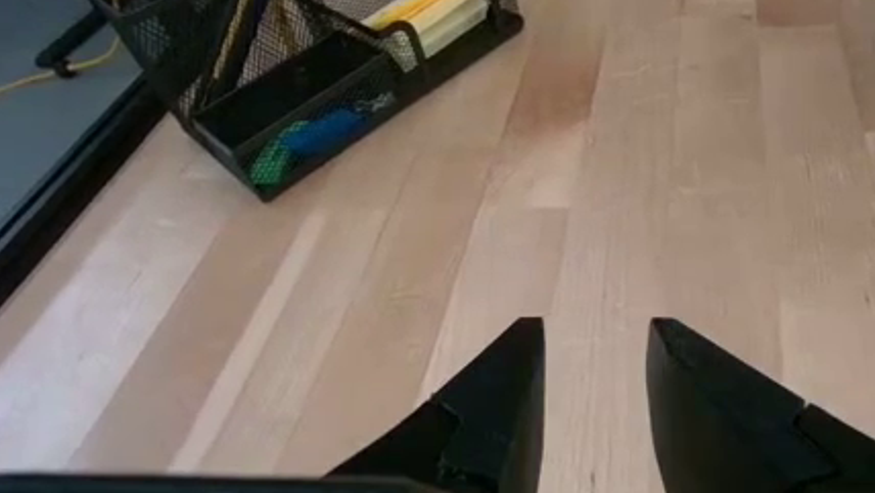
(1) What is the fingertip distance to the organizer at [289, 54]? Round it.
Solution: 36 cm
